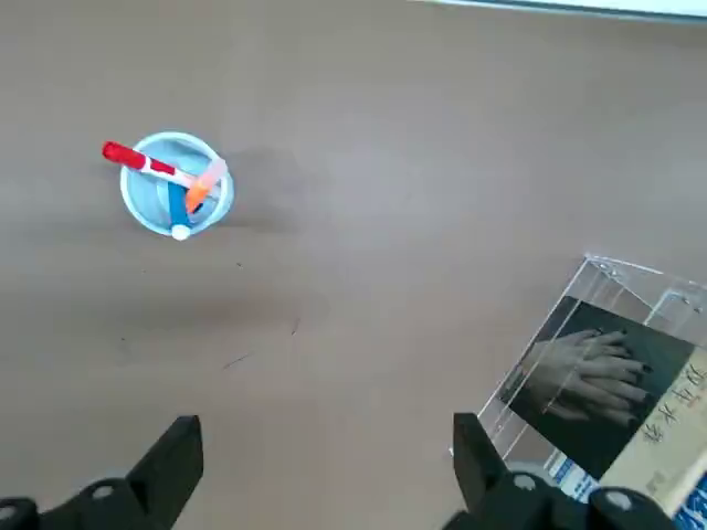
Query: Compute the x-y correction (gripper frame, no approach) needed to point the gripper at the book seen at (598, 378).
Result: 27.4 cm to the right / 10.3 cm down.
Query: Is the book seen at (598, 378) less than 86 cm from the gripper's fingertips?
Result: Yep.
